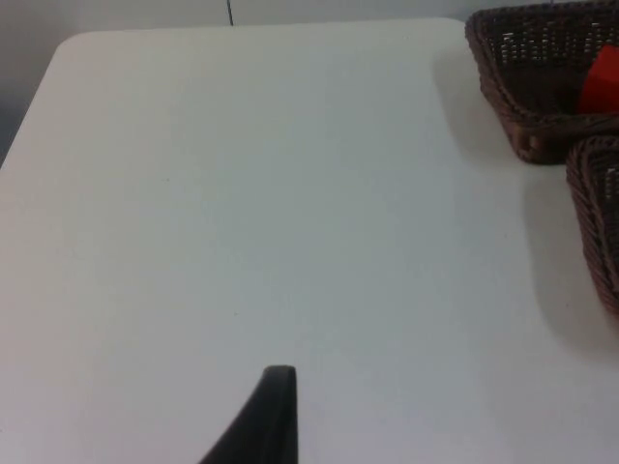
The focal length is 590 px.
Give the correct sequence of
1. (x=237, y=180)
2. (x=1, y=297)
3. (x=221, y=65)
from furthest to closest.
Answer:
1. (x=221, y=65)
2. (x=237, y=180)
3. (x=1, y=297)

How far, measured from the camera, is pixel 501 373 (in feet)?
1.401

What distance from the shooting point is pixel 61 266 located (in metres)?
0.500

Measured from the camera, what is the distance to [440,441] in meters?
0.396

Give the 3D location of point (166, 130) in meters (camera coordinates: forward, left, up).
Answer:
(0.612, 0.151, 0.117)

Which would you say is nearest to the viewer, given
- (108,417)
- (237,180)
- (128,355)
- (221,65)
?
(108,417)

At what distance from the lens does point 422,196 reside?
1.775 feet

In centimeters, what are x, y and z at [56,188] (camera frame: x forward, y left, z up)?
(56.1, 24.1, 5.2)

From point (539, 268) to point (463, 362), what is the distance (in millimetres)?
113

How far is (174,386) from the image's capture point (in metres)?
0.427

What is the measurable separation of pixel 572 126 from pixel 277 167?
26.2 centimetres

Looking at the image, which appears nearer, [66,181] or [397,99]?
[66,181]

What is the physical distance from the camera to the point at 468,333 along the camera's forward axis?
44.9cm

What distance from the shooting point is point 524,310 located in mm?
460

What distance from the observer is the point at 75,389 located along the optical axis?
1.402 ft

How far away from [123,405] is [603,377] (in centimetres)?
33.8

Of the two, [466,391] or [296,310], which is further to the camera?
[296,310]

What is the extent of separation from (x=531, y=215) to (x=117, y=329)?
35.9cm

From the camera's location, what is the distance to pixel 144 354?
444 mm

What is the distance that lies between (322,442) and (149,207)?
269 millimetres

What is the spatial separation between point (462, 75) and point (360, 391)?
0.397 metres

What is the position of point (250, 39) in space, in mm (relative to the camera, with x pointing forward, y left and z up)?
(718, 77, 247)

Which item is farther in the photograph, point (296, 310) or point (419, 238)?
point (419, 238)
